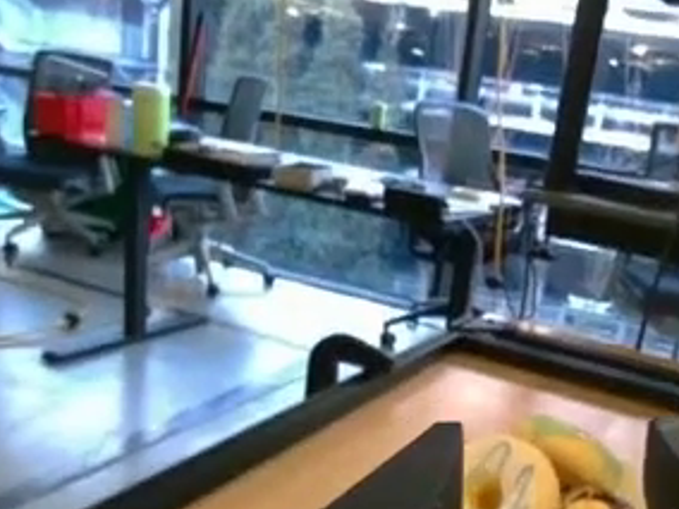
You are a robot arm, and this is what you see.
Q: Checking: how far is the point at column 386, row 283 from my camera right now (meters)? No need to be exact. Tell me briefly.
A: Looks like 4.0 m.
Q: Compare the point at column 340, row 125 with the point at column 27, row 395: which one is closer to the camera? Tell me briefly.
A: Should be the point at column 27, row 395.
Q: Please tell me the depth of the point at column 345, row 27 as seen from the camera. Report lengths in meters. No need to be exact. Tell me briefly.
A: It's roughly 3.9 m from the lens.
